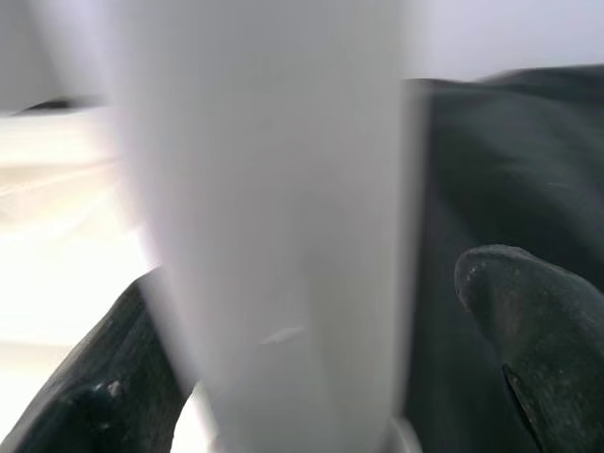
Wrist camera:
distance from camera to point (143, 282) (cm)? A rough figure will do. 7
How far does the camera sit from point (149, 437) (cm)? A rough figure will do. 7
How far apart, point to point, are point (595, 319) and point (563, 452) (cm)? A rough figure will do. 2
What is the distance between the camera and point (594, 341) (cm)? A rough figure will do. 6
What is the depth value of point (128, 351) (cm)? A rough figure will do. 6
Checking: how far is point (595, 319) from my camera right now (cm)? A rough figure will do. 6
